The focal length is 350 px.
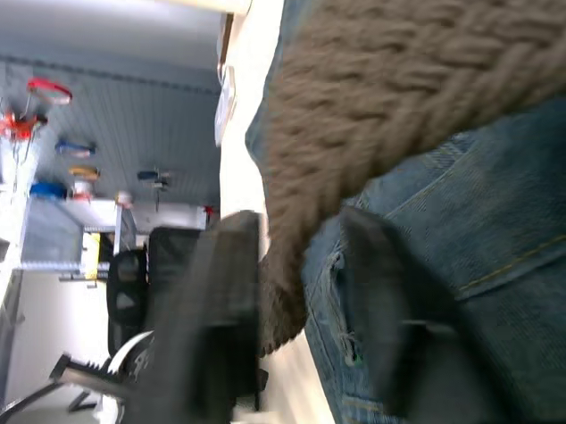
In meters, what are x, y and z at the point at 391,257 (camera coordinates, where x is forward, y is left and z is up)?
(0.071, -0.022, -0.009)

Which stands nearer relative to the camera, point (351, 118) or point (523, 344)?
point (351, 118)

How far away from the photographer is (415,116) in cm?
6.2

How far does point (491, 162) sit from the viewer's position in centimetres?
11.9

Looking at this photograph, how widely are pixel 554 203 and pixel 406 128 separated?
0.07 m

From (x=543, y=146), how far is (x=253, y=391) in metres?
0.11

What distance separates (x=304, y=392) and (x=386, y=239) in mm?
249

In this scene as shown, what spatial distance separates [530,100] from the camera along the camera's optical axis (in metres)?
0.06

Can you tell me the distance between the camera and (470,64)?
0.06m

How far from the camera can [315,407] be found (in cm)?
26.5

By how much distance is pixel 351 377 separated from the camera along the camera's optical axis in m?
0.21

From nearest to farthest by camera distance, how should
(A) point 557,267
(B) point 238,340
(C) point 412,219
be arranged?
(B) point 238,340
(A) point 557,267
(C) point 412,219

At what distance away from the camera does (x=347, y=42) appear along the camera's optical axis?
0.07 meters

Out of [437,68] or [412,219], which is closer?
[437,68]

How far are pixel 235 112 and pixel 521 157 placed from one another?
0.63 metres

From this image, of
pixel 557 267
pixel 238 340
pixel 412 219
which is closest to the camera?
pixel 238 340

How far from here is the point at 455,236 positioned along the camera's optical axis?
0.14m

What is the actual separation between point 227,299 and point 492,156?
4.14 inches

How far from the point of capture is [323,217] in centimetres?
7.6

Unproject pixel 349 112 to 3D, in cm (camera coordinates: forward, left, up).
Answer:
(6.9, -1.3, 2.0)

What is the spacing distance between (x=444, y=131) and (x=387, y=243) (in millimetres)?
25

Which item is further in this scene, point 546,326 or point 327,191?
point 546,326

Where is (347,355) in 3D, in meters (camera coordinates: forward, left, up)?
(0.215, -0.040, -0.089)
